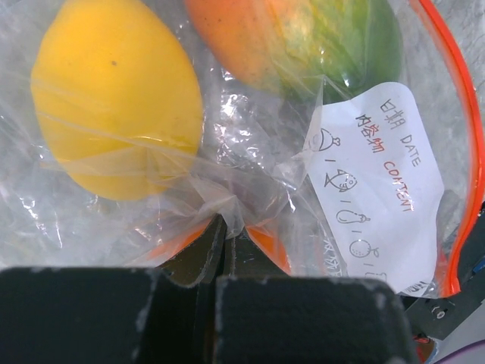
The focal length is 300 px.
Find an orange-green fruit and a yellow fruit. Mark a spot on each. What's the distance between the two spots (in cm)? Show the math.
Orange-green fruit: pixel (280, 45), depth ≈ 15.1 cm
Yellow fruit: pixel (115, 85), depth ≈ 13.3 cm
Gap across the image ≈ 8.1 cm
Depth gap = 15.1 − 13.3 = 1.8 cm
Straight-line distance = √(gap across the image² + depth gap²) = √(8.1² + 1.8²) = 8.3 cm
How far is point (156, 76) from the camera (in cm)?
14.0
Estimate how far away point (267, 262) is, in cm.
8.6
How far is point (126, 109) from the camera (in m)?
0.138
